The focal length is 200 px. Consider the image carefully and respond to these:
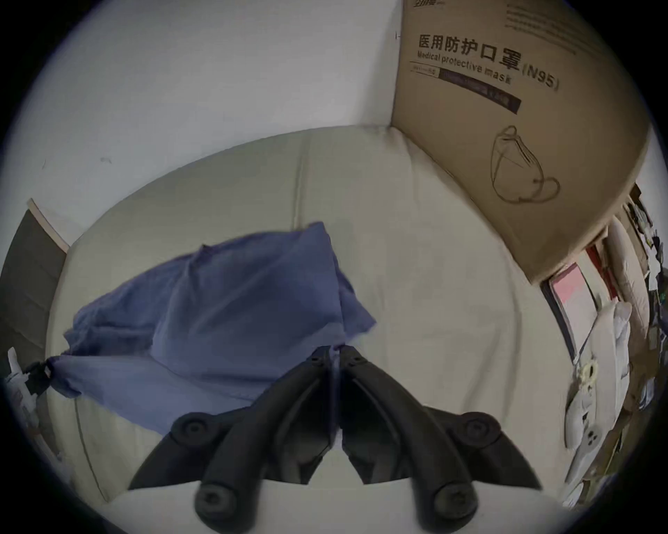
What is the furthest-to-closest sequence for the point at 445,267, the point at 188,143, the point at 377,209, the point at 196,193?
the point at 188,143
the point at 196,193
the point at 377,209
the point at 445,267

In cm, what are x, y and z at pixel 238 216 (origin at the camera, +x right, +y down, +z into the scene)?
(-14.9, -8.0, 27.8)

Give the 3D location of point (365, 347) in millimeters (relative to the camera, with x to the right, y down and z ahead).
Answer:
(30, 77, 180)

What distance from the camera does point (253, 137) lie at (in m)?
0.447

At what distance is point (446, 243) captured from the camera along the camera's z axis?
24.7 centimetres

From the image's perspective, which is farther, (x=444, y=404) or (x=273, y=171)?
(x=273, y=171)

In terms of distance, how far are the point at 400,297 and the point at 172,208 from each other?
443 millimetres

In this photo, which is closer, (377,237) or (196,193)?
(377,237)

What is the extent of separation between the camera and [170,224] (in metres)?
0.281

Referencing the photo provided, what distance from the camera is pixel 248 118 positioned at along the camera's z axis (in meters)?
0.396

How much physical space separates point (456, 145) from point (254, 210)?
410 mm

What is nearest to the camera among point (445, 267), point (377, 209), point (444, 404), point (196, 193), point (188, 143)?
point (444, 404)

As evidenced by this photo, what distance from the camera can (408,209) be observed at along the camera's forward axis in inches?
11.07

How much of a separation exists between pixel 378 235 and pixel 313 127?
0.435 metres

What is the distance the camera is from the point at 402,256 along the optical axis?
0.771 feet

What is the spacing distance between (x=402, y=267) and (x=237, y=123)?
54.2 cm

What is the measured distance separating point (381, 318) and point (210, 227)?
0.913 feet

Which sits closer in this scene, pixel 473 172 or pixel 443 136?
pixel 473 172

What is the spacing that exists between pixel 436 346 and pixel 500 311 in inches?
4.44

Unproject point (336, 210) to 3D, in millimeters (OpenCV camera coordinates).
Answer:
(4, -81, 277)

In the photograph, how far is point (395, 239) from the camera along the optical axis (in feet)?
0.820

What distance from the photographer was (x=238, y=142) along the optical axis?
1.450 feet

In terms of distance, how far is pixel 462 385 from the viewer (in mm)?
152
